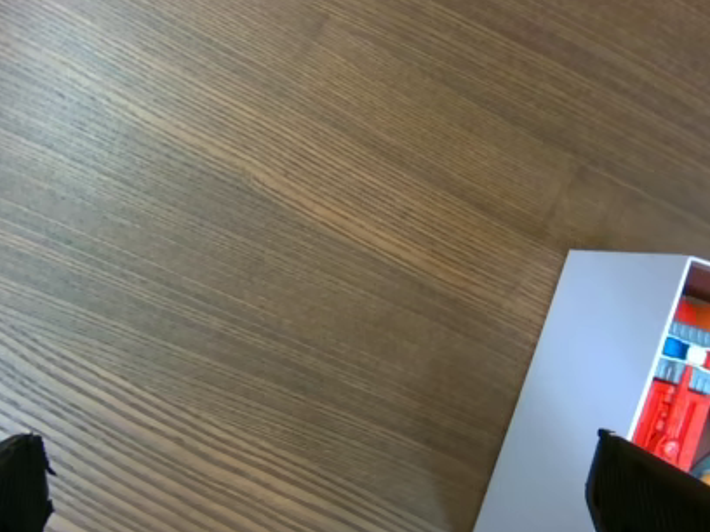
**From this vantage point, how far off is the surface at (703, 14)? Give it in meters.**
0.34

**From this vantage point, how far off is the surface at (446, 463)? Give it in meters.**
0.32

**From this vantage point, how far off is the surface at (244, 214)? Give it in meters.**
0.30

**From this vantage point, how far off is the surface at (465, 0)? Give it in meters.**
0.31

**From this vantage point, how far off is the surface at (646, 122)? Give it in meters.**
0.34

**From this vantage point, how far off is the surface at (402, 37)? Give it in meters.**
0.31

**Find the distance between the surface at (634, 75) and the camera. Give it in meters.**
0.33

